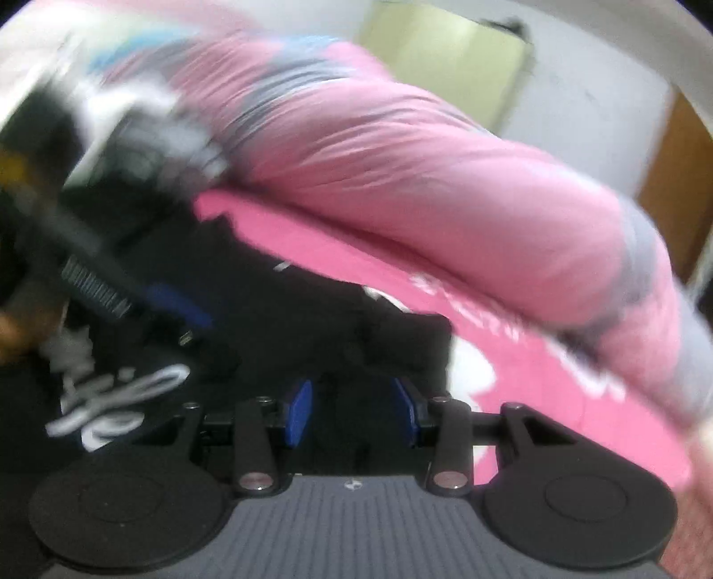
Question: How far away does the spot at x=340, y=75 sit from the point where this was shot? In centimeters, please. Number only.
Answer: 41

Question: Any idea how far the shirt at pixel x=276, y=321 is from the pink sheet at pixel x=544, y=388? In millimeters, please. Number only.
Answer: 283

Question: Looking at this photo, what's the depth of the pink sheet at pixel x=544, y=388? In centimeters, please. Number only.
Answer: 31

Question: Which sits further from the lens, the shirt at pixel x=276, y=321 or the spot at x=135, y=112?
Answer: spot at x=135, y=112

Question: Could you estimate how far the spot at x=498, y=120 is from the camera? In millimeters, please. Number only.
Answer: 1702

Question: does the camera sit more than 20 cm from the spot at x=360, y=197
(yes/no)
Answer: yes

